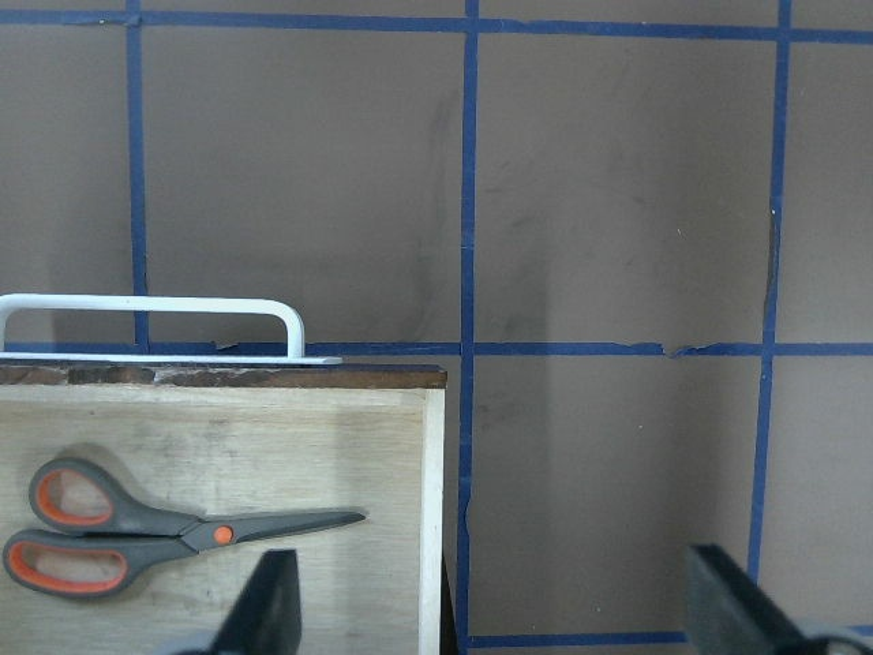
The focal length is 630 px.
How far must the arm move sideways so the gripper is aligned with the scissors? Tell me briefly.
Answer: Around 19.6 centimetres to the left.
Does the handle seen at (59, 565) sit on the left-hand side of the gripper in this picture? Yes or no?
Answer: yes
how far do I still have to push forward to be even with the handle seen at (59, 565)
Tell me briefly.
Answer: The handle seen at (59, 565) is 19.4 centimetres ahead.
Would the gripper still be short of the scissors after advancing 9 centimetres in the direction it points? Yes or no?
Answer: yes
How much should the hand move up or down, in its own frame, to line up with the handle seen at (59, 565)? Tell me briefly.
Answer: It's 9.7 centimetres down in the gripper's frame.
